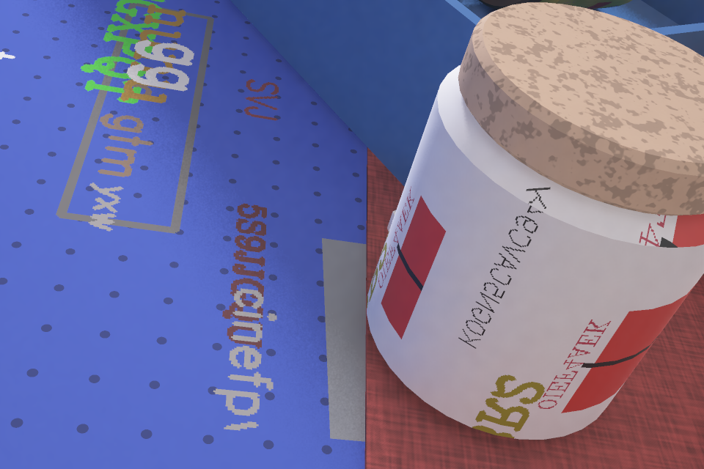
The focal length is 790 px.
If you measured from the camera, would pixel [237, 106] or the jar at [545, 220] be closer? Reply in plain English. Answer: Looks like the jar at [545, 220].
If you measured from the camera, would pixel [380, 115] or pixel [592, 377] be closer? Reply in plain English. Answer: Looks like pixel [592, 377].
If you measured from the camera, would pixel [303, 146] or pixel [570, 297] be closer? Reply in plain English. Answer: Looks like pixel [570, 297].
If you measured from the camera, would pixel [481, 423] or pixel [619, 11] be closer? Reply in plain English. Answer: Looks like pixel [481, 423].
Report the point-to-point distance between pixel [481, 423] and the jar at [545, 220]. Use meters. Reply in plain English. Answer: Just about 0.072 m.
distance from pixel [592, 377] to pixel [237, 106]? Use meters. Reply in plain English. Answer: It comes to 0.191 m.
